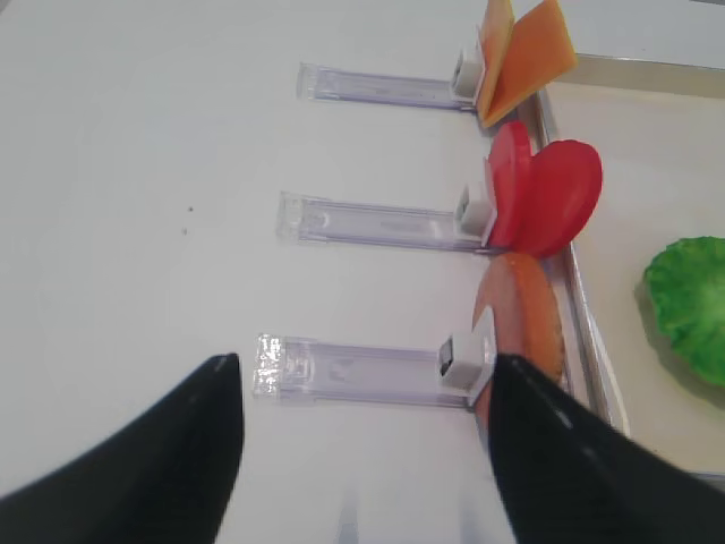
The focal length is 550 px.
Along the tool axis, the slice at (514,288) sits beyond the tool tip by 13 cm.
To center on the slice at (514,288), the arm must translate right.
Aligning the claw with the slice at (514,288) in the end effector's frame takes 7 cm to the right and 4 cm down.
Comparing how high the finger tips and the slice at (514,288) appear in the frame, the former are lower.
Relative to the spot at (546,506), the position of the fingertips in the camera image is higher.
